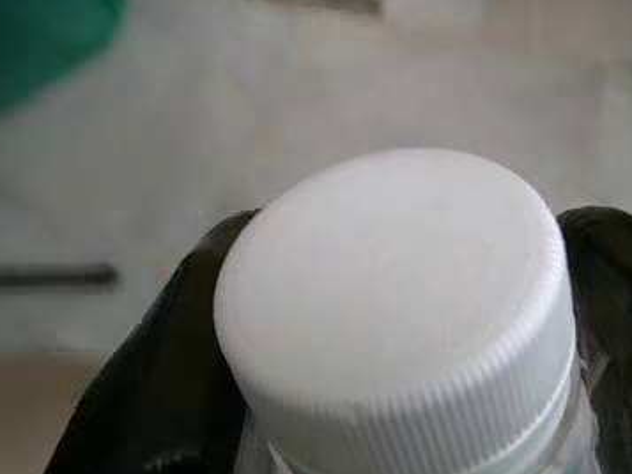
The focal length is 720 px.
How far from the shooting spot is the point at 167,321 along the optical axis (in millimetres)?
70

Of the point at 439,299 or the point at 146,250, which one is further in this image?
the point at 146,250

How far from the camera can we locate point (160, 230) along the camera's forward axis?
0.824m

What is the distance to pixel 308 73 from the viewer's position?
0.784 meters

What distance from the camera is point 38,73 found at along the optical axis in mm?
849

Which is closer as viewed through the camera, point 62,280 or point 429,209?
point 429,209

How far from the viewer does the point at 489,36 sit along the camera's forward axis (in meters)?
0.731

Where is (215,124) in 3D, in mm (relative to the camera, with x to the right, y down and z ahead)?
(-113, -128, 814)

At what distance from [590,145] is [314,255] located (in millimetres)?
660

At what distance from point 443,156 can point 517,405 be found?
0.092ft

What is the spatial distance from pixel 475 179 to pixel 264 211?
0.022m

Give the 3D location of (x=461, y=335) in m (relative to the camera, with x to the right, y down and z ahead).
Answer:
(0.012, 0.008, 0.060)

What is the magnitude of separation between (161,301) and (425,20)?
28.84 inches

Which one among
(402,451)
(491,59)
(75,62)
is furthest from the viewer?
(75,62)

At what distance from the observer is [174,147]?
82.7cm

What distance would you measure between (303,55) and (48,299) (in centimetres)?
40.5

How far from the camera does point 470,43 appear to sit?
2.414 feet

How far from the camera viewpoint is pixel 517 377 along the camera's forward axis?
6.1 centimetres

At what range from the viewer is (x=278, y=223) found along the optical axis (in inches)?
2.93

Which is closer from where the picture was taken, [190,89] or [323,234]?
[323,234]

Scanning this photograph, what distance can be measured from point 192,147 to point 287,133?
0.374ft

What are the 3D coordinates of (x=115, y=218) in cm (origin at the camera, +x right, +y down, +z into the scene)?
(-22.7, -2.3, 84.2)

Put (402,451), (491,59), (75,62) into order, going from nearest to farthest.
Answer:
(402,451) < (491,59) < (75,62)
